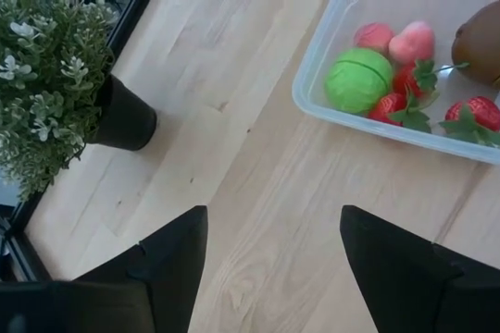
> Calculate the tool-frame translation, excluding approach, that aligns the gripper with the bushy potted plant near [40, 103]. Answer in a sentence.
The alignment correction needed for the bushy potted plant near [40, 103] in the gripper's own frame is 17.3 cm to the left and 2.6 cm up.
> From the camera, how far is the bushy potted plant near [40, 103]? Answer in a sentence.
The range from the camera to the bushy potted plant near [40, 103] is 23.0 cm.
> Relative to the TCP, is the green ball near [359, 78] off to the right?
Yep
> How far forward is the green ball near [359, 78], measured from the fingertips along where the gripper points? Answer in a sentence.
The gripper's remaining advance to be level with the green ball near [359, 78] is 13.7 cm.
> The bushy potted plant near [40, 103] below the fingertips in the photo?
Nope.
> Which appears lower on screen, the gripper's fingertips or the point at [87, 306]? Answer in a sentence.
In the image, the point at [87, 306] appears lower than the gripper's fingertips.
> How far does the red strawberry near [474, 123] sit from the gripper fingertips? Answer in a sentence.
Measured from the fingertips, the red strawberry near [474, 123] is 16.0 cm away.
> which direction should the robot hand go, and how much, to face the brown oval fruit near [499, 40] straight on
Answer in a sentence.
For a straight-on approach to the brown oval fruit near [499, 40], shift the end effector 14.0 cm to the right and 6.8 cm up.
